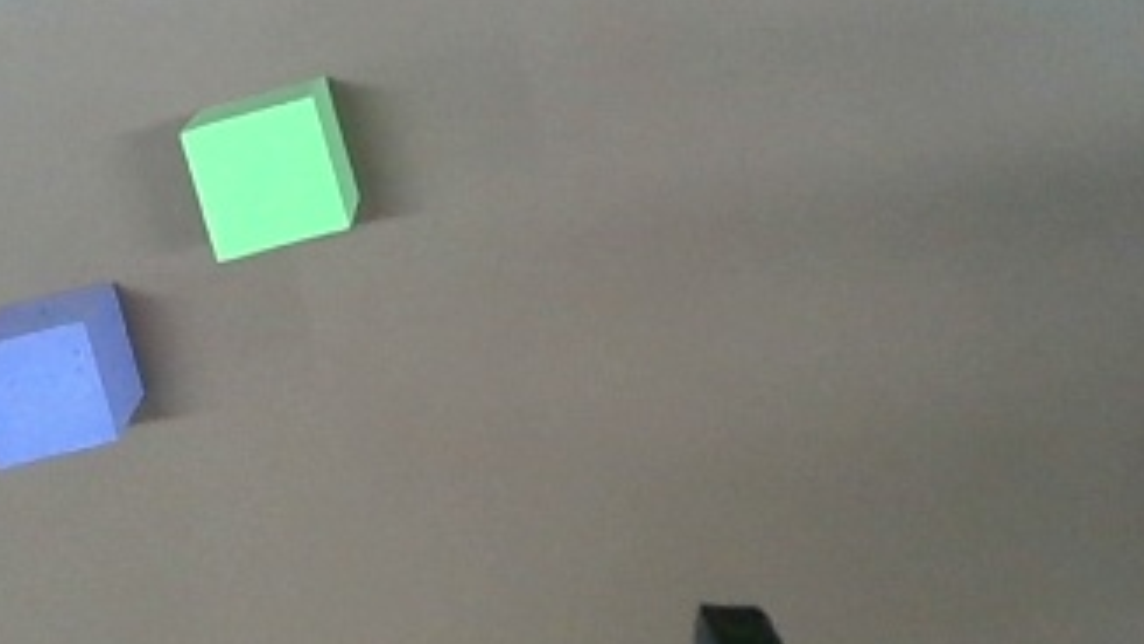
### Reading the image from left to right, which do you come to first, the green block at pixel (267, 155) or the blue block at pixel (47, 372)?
the blue block

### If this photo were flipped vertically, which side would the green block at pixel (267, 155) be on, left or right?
left

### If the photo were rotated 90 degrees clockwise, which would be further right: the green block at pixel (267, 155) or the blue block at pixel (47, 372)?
the green block

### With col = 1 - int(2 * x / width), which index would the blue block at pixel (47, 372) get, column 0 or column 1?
column 1

